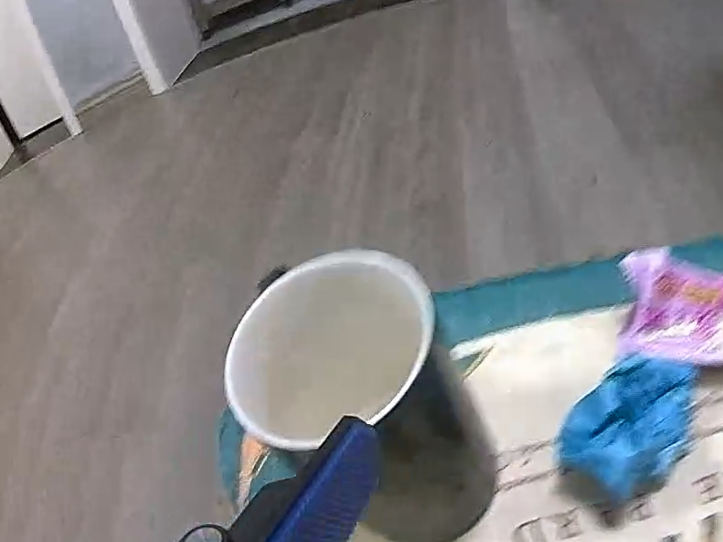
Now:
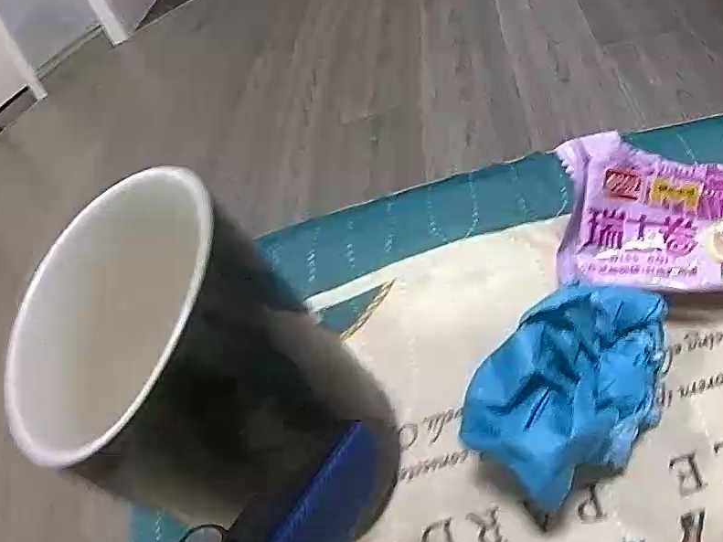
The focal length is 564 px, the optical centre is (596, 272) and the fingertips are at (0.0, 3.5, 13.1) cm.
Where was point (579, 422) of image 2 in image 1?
[643, 443]
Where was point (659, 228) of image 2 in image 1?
[692, 318]
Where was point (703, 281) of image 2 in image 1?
[721, 356]
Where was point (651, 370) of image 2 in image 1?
[685, 415]
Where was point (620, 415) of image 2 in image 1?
[665, 444]
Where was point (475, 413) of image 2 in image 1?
[569, 440]
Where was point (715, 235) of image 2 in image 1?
out of view
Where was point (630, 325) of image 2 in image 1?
[672, 384]
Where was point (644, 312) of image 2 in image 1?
[682, 375]
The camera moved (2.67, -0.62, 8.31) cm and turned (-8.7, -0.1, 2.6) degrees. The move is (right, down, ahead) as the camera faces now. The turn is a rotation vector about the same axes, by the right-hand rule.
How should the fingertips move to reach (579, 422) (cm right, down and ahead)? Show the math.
Same point in image 1: (643, 443)
Lens distortion: small
With the camera's turn undone = (643, 443) rotated by (8.7, 0.1, -2.6) degrees = (648, 351)
Parallax in y = 351 − 422 = -71 px
Pixels from centre = 351 − 272 = 79 px
Depth = (focal length × move down − pixels from centre × move ahead) / parallax = (564 × (-0.62) − 79 × 8.31) / (-71) = (-349.68 − 656.49) / (-71) = -1006.17 / (-71) = 14.2 cm
Right of the camera = (x − centre x) × depth / focal length = (579 − 596) × 14.2 / 564 = -0.4 cm
Down from the camera = (y − centre y) × depth / focal length = (422 − 272) × 14.2 / 564 = 3.8 cm
Offset = (right, down, depth) − fingertips = (-0.4, 3.8, 14.2) − (0.0, 3.5, 13.1) = (-0.4, 0.3, 1.1) cm
If I closed now, would that point be between the fingertips? maybe
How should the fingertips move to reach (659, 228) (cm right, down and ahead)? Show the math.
Same point in image 1: (692, 318)
Lens distortion: small
With the camera's turn undone = (692, 318) rotated by (8.7, 0.1, -2.6) degrees = (693, 228)
Parallax in x = 693 − 659 = 34 px
Pixels from centre = 693 − 596 = 97 px
Depth = (focal length × move right − pixels from centre × move ahead) / parallax = (564 × 2.67 − 97 × 8.31) / 34 = (1505.88 − 806.07) / 34 = 699.81 / 34 = 20.6 cm
Right of the camera = (x − centre x) × depth / focal length = (659 − 596) × 20.6 / 564 = 2.3 cm
Down from the camera = (y − centre y) × depth / focal length = (228 − 272) × 20.6 / 564 = -1.6 cm
Offset = (right, down, depth) − fingertips = (2.3, -1.6, 20.6) − (0.0, 3.5, 13.1) = (2.3, -5.1, 7.5) cm
If I closed now, would that point be between the fingertips? no
